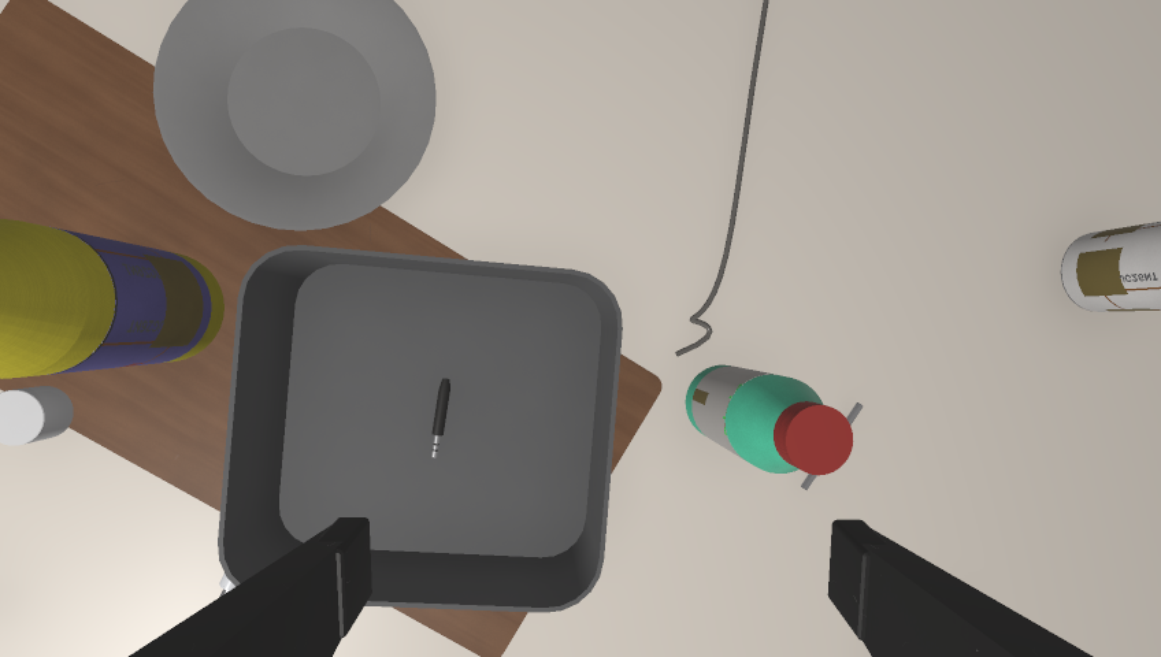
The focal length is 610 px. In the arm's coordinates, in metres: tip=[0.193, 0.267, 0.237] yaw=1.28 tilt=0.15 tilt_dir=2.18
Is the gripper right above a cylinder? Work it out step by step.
Cylinder: pixel (33, 415)
Going straight down, the gripper lands at: (552, 410)
Gap right in the image ≈ -0.281 m
Gap up in the image ≈ 0.003 m
Image right, in the arm's axes = (cos(yaw), sin(yaw)) = (cos(1.28), sin(1.28)) = (0.287, 0.958)
Image up, in the arm's axes = (-sin(yaw), cos(yaw)) = (-0.958, 0.287)
Move = gap right * image right + gap up * image up = -0.281 * (0.287, 0.958) + 0.003 * (-0.958, 0.287) = (-0.084, -0.268) m
Goal = tip + move = (0.193, 0.267) + (-0.084, -0.268) = (0.109, -0.001) m
Length of the move = sqrt((-0.084)^2 + (-0.268)^2) = 0.281 m
Lined up (within 0.02 m)? 0.281 >= 0.02, so no
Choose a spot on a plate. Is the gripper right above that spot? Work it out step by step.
Plate: pixel (295, 106)
Going straight down, the gripper lands at: (552, 410)
Gap right in the image ≈ -0.151 m
Gap up in the image ≈ 0.180 m
Image right, in the arm's axes = (cos(yaw), sin(yaw)) = (cos(1.28), sin(1.28)) = (0.287, 0.958)
Image up, in the arm's axes = (-sin(yaw), cos(yaw)) = (-0.958, 0.287)
Move = gap right * image right + gap up * image up = -0.151 * (0.287, 0.958) + 0.180 * (-0.958, 0.287) = (-0.216, -0.093) m
Goal = tip + move = (0.193, 0.267) + (-0.216, -0.093) = (-0.023, 0.174) m
Length of the move = sqrt((-0.216)^2 + (-0.093)^2) = 0.235 m
Lined up (within 0.02 m)? 0.235 >= 0.02, so no
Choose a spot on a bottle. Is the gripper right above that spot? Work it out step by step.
Bottle: pixel (768, 420)
Going straight down, the gripper lands at: (552, 410)
Gap right in the image ≈ 0.093 m
Gap up in the image ≈ 0.009 m
Image right, in the arm's axes = (cos(yaw), sin(yaw)) = (cos(1.28), sin(1.28)) = (0.287, 0.958)
Image up, in the arm's axes = (-sin(yaw), cos(yaw)) = (-0.958, 0.287)
Move = gap right * image right + gap up * image up = 0.093 * (0.287, 0.958) + 0.009 * (-0.958, 0.287) = (0.018, 0.092) m
Goal = tip + move = (0.193, 0.267) + (0.018, 0.092) = (0.211, 0.359) m
Length of the move = sqrt(0.018^2 + 0.092^2) = 0.094 m
Lined up (within 0.02 m)? 0.094 >= 0.02, so no
